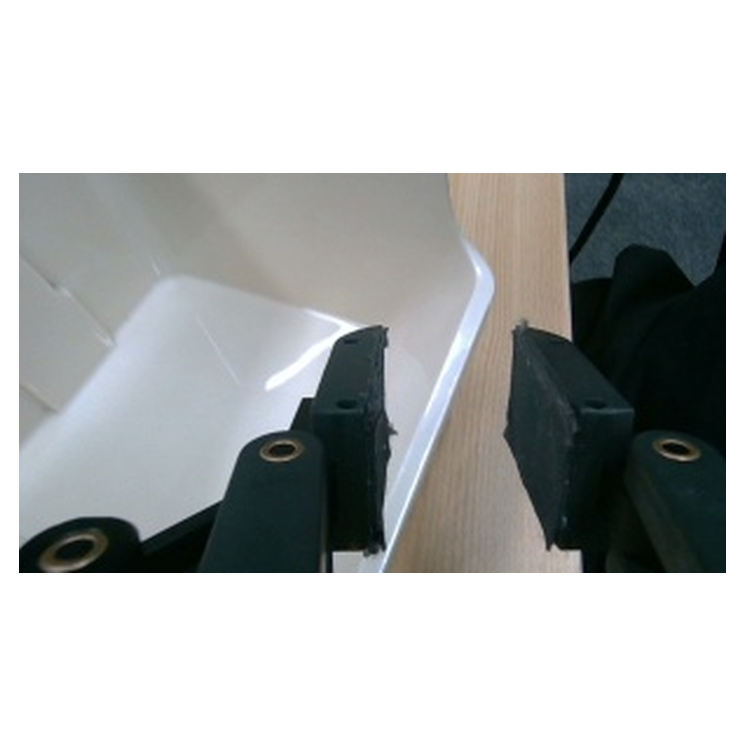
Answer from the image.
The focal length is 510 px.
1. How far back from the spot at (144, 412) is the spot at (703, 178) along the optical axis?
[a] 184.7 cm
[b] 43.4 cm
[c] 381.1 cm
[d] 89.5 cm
[d] 89.5 cm
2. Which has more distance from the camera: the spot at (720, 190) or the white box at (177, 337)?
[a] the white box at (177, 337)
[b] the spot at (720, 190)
[b] the spot at (720, 190)
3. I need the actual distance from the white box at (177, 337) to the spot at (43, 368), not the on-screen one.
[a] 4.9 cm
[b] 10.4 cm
[a] 4.9 cm
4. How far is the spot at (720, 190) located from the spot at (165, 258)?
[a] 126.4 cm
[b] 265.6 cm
[a] 126.4 cm
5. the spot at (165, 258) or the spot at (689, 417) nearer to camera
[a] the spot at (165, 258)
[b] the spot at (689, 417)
[b] the spot at (689, 417)
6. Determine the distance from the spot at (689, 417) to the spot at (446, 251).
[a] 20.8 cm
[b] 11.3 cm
[b] 11.3 cm
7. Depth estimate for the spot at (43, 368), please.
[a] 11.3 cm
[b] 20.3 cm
[b] 20.3 cm
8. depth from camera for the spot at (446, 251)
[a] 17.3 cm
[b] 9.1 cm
[a] 17.3 cm
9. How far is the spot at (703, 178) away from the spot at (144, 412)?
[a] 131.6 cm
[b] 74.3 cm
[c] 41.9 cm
[a] 131.6 cm
